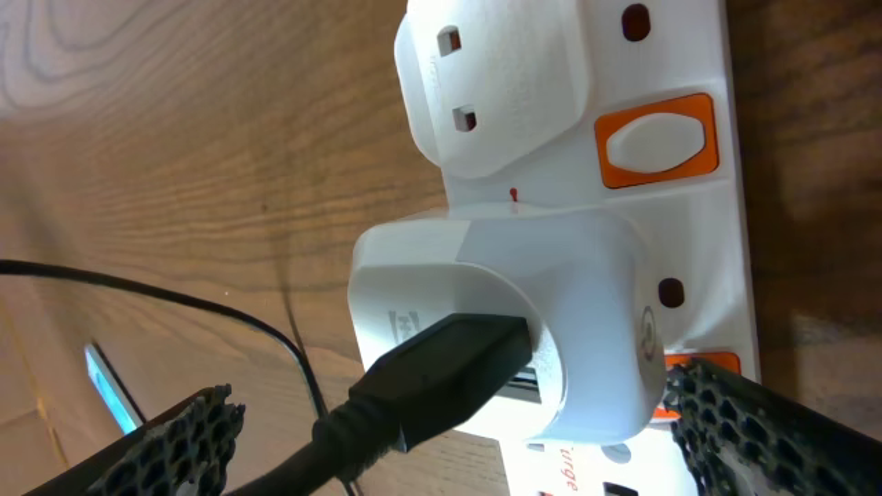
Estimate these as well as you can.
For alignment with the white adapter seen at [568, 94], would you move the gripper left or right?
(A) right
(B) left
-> A
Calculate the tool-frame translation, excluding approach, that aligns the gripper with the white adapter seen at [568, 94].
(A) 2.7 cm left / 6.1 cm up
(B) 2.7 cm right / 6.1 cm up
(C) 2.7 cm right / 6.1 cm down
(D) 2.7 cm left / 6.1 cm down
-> B
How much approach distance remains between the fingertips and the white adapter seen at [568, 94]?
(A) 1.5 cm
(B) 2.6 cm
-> B
